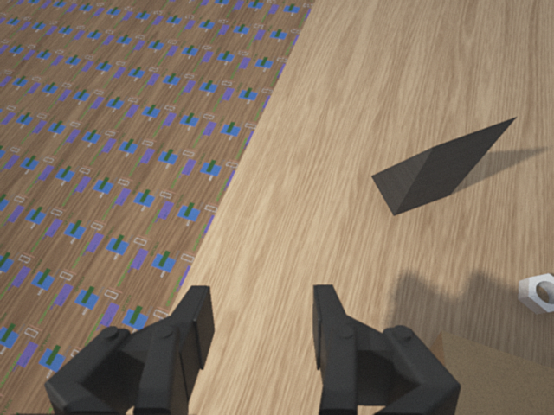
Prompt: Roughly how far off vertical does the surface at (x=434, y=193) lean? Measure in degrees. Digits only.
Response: 0

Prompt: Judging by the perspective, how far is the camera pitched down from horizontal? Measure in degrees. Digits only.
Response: 64

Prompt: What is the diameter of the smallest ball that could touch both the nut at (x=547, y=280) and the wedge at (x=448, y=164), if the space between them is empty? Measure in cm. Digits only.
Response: 8.6

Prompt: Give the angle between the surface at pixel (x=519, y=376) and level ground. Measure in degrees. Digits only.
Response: 34

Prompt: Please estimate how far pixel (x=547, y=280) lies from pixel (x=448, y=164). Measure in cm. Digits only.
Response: 11.9

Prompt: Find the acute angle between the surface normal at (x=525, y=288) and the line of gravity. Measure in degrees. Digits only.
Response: 88

